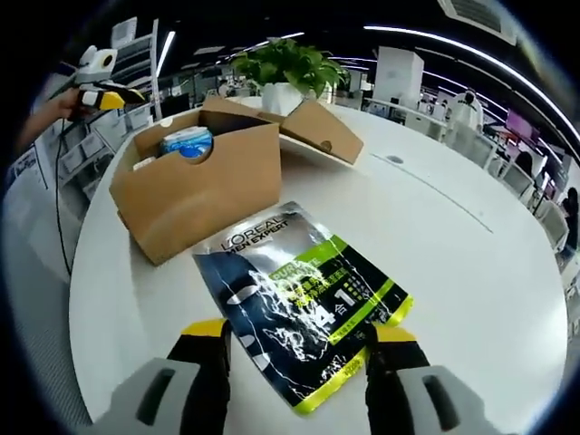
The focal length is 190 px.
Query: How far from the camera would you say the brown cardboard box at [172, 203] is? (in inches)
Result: 5.0 inches
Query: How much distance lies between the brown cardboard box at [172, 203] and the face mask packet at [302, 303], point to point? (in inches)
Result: 4.9 inches
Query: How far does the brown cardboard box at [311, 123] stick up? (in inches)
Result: 4.0 inches
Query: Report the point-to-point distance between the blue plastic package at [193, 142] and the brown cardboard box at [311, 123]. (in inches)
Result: 6.9 inches
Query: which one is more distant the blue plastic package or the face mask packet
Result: The blue plastic package
